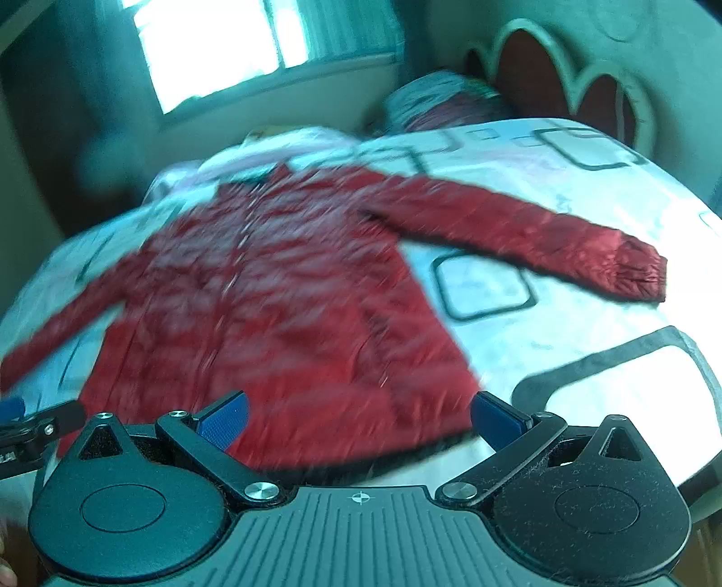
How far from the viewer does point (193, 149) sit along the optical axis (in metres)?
1.759

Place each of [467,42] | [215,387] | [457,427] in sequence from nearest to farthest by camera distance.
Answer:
[457,427] < [215,387] < [467,42]

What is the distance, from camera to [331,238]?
17.61 inches

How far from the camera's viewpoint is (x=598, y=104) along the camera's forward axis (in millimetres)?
774

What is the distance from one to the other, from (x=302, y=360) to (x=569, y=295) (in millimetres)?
288

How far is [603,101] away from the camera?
74.1 cm

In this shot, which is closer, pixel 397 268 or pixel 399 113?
pixel 397 268

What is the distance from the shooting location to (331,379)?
28.9 cm

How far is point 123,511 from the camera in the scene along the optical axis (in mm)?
41

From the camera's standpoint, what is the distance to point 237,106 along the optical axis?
166.4cm

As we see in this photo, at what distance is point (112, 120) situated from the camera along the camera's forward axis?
4.471ft

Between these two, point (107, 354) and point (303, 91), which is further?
point (303, 91)

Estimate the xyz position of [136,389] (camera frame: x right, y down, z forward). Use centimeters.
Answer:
(-25.5, 8.7, 31.3)

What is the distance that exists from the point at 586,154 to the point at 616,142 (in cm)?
17.9

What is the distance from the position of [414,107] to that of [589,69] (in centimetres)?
86.1

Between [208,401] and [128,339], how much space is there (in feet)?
0.690

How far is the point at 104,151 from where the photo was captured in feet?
5.089

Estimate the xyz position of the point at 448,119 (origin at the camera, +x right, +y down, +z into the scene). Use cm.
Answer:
(38.5, -85.0, 127.1)

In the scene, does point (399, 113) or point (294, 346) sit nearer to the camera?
point (294, 346)

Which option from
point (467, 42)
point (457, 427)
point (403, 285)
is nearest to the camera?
point (457, 427)

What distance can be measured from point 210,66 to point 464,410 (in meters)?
2.308

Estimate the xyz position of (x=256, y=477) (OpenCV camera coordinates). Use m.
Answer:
(-0.022, 0.034, 0.061)

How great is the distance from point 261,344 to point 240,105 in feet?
6.434
